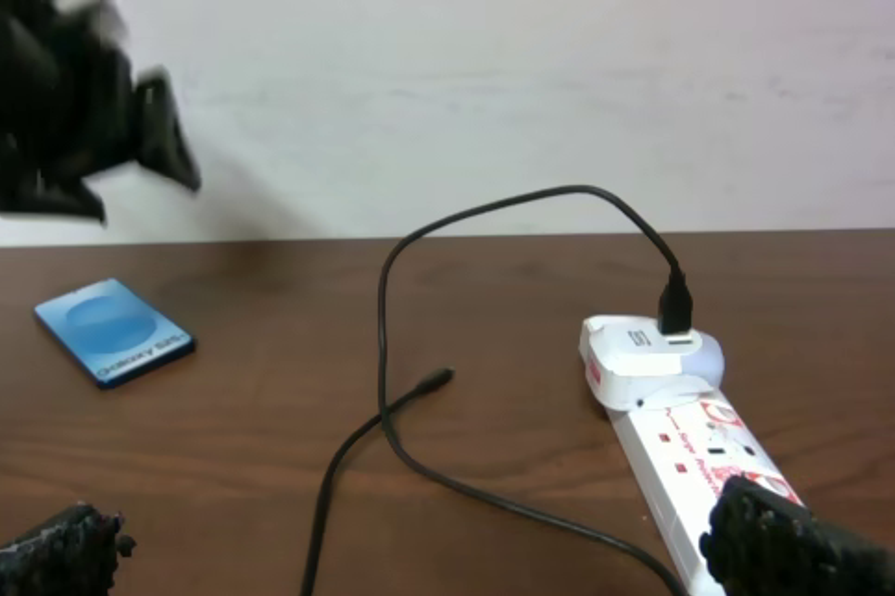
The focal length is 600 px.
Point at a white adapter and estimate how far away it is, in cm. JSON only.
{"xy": [653, 372], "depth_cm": 32.6}
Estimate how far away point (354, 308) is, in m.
0.491
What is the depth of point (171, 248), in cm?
61.1
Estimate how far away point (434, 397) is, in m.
0.391
